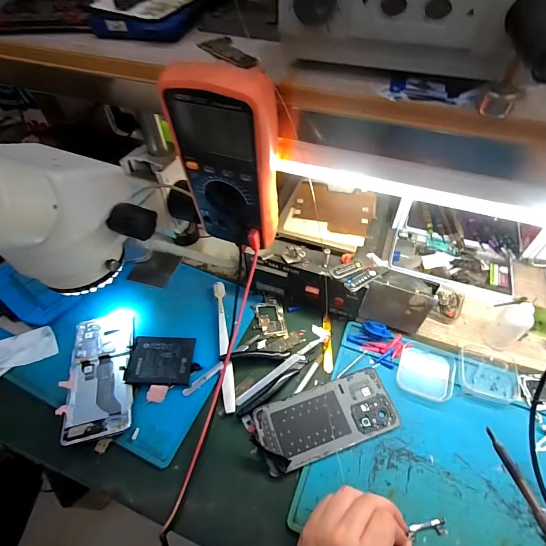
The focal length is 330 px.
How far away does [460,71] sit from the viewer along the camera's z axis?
0.779 ft

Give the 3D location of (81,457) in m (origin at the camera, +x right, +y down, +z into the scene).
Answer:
(-0.208, 0.201, 0.361)

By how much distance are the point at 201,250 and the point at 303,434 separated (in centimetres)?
30.7

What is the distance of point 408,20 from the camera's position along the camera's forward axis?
0.719 feet

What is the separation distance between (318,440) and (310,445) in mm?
11

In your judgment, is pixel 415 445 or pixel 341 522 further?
pixel 415 445

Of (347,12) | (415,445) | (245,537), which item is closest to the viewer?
(347,12)

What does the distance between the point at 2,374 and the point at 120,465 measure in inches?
7.96

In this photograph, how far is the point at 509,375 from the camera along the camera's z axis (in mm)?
403

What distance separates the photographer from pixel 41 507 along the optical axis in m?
0.936

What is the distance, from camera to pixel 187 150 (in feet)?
0.951

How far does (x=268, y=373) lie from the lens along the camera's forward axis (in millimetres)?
417

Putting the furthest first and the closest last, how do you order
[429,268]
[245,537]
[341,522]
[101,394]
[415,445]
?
[429,268] → [101,394] → [415,445] → [245,537] → [341,522]

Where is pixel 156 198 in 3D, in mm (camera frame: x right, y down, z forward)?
(-140, -90, 401)

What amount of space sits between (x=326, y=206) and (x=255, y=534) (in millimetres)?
383

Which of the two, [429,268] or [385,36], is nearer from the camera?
[385,36]

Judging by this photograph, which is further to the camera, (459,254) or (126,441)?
(459,254)

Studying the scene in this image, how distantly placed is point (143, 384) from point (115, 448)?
0.232 ft

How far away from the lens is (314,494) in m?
0.339

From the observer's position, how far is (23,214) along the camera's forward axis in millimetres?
230

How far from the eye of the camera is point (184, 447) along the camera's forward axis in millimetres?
368

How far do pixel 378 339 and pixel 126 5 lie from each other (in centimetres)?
45.5

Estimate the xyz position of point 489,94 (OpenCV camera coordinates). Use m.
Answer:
(0.145, -0.119, 0.222)
